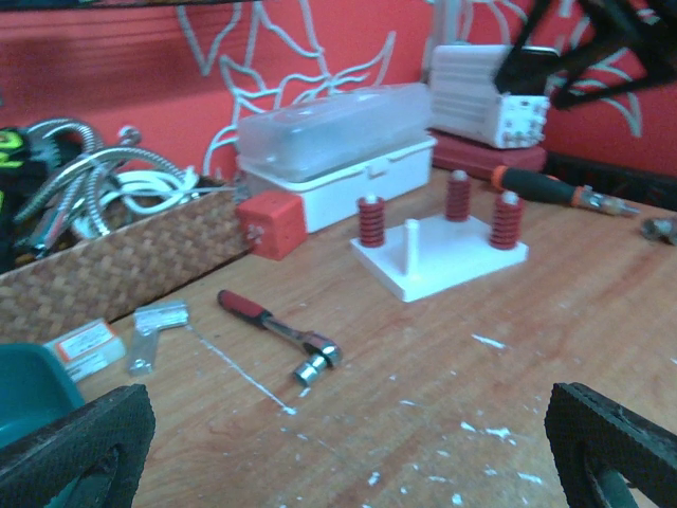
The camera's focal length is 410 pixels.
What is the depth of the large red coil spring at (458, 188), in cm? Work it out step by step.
Real span ≈ 6.1 cm
Endpoints: (458, 170), (458, 221)
Apparent span = 221 - 170 = 51 px
Depth = focal length * real span / apparent span = 410 * 6.1 / 51 = 49.0 cm
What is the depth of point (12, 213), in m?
0.37
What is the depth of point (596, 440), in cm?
7.6
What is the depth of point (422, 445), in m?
0.27
